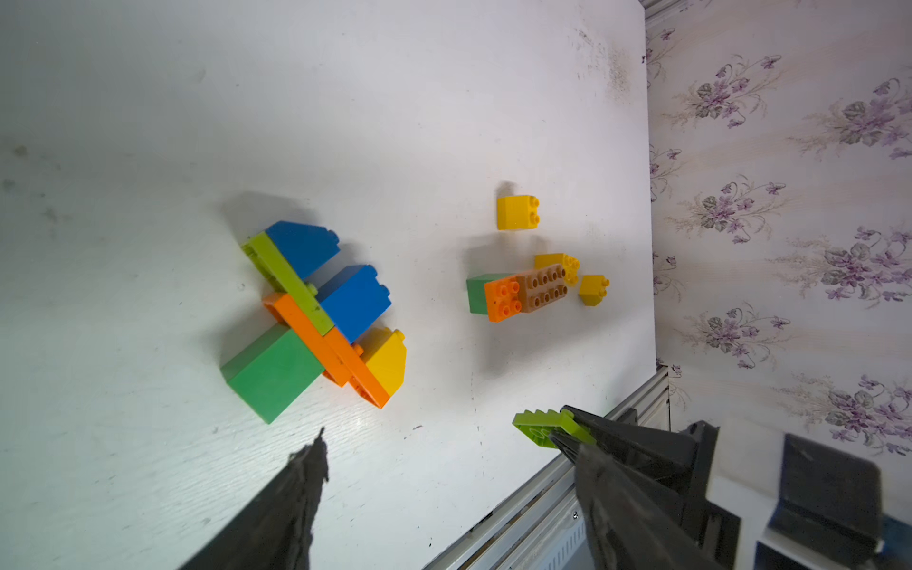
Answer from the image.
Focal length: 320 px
Operator: What's the lateral misalignment of the thin lime lego plate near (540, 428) relative to the jaws?
Robot: 72 mm to the right, more or less.
Operator: Robot self-check: advance 50 mm in gripper direction; still short of the thin lime lego plate? True or false?
Robot: true
